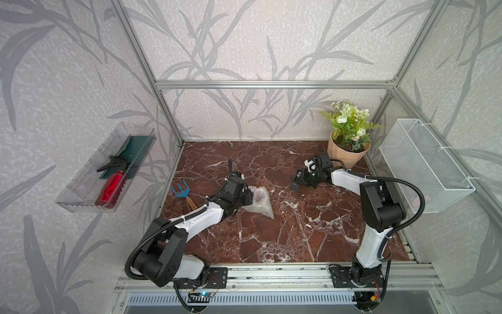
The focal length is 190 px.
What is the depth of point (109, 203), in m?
0.554
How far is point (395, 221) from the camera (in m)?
0.526
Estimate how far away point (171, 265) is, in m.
0.433
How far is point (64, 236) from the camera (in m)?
0.552
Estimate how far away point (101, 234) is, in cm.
67.9
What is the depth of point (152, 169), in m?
0.972
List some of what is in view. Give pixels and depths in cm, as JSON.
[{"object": "green trowel", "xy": [132, 156], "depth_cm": 72.7}, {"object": "red spray bottle", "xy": [108, 194], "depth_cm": 57.3}]
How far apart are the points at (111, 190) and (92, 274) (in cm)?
31.1
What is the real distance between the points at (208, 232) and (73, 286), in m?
0.435
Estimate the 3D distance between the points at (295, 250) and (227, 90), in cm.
83.8
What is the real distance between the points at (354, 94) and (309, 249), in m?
0.815
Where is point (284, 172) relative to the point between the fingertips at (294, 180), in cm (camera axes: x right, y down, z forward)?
-3.8, -3.7, 9.7
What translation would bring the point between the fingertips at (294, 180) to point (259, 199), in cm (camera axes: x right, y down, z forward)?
-17.5, 7.9, -8.4
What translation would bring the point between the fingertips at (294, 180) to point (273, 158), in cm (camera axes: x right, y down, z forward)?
-9.7, -11.3, 16.0
